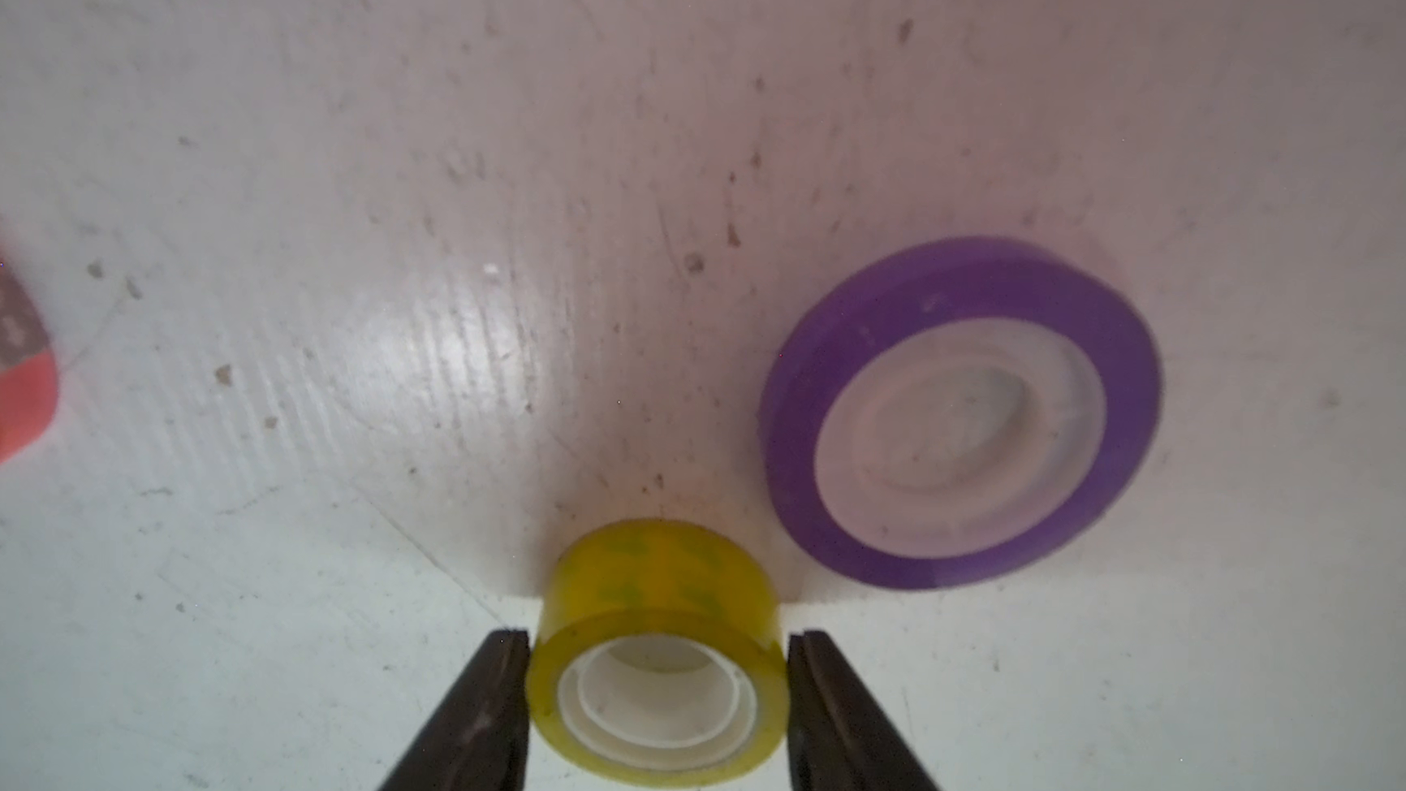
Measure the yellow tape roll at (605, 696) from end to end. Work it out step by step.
Real size ≈ 4.7 cm
Opposite edges: (651, 785), (668, 521)
Size in the image = √((668 − 651)² + (785 − 521)²) = 265 px
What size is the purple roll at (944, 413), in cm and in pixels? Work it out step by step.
Real size ≈ 5.6 cm
Opposite edges: (764, 455), (1158, 364)
Size in the image = √((1158 − 764)² + (455 − 364)²) = 404 px
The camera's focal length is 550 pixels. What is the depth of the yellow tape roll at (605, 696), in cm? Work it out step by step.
Distance from the camera = focal length × real size ÷ size in the image = 550 × 4.7 ÷ 265 = 9.8 cm
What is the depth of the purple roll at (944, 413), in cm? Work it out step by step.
Distance from the camera = focal length × real size ÷ size in the image = 550 × 5.6 ÷ 404 = 7.6 cm
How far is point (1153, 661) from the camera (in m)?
0.112
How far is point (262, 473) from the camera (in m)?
0.094
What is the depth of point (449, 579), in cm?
10.5
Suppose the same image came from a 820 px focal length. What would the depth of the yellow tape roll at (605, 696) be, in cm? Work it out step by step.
Distance from the camera = focal length × real size ÷ size in the image = 820 × 4.7 ÷ 265 = 14.5 cm
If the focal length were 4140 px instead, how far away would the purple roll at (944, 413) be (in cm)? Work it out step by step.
Distance from the camera = focal length × real size ÷ size in the image = 4140 × 5.6 ÷ 404 = 57.4 cm
